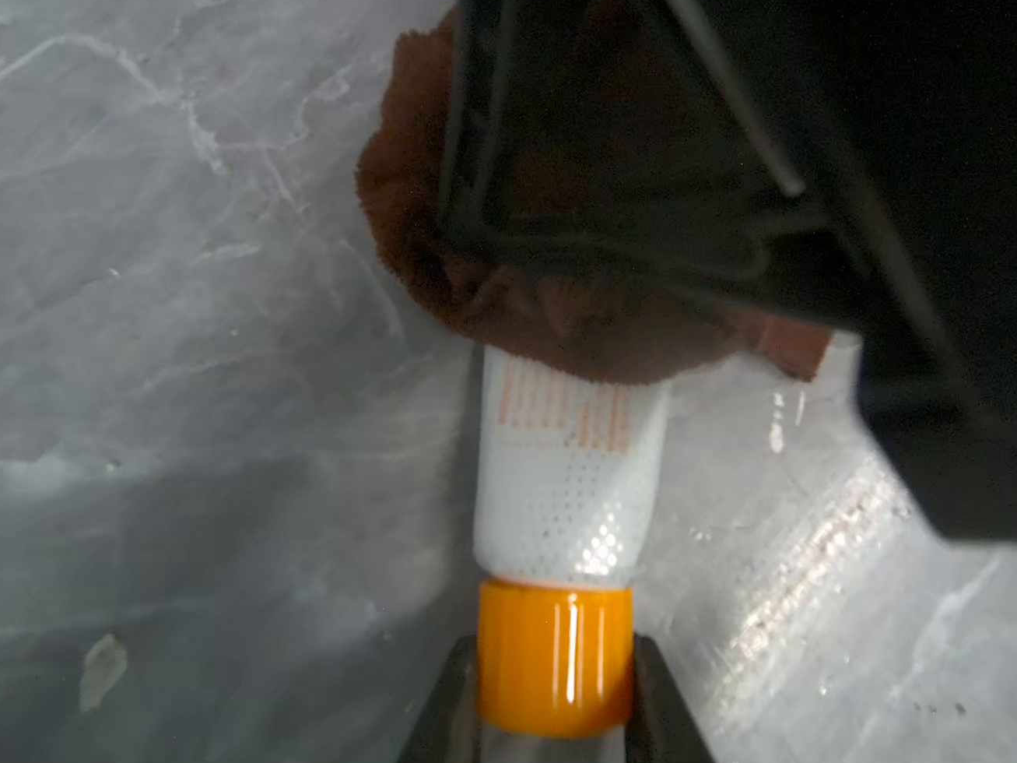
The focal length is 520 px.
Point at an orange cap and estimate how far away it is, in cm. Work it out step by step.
Pixel: (554, 637)
Opposite edges: (478, 655), (632, 665)
Span in pixels = sqrt((632 - 478)^2 + (665 - 655)^2) = 154 px
Real span ≈ 2.6 cm
Distance from the camera = focal length * real span / span in pixels = 520 * 2.6 / 154 = 8.8 cm
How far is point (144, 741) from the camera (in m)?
0.10
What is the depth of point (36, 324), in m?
0.12
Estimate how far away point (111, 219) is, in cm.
12.4
